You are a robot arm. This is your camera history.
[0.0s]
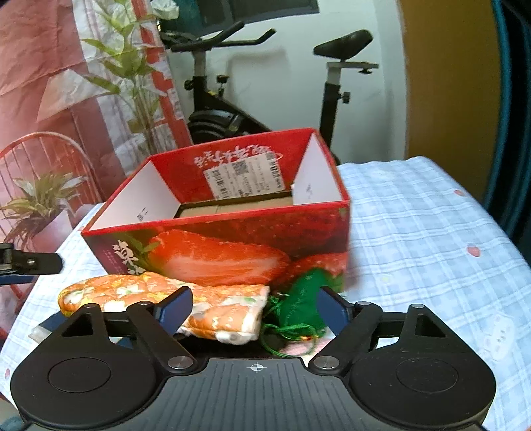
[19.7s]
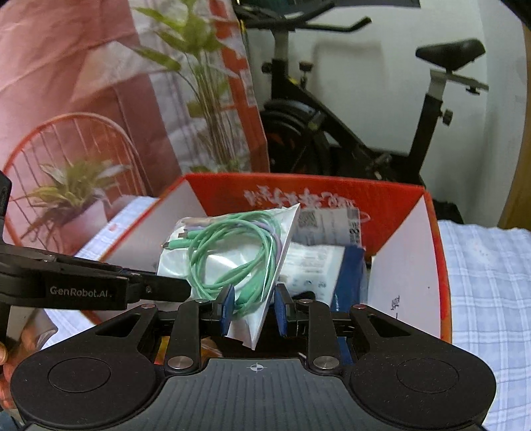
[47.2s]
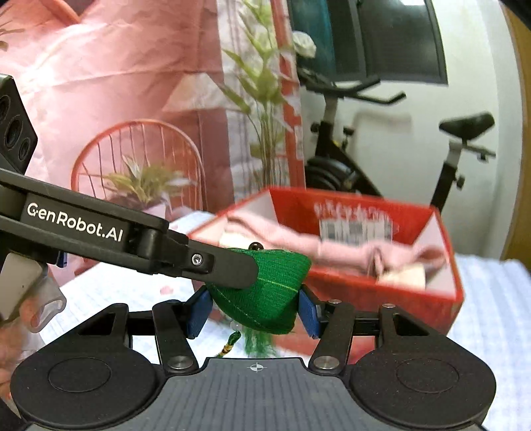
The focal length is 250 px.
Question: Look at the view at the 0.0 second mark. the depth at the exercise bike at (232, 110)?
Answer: The camera is separated from the exercise bike at (232, 110) by 1014 mm.

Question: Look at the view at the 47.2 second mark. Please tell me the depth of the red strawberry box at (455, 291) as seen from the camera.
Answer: In camera coordinates, the red strawberry box at (455, 291) has a depth of 158 mm.

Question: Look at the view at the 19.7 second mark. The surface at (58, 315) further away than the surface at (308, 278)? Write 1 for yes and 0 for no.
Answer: 1

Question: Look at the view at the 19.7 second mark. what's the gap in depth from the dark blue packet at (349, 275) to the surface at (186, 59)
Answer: Relative to the camera, the surface at (186, 59) is deeper than the dark blue packet at (349, 275) by 349 mm.

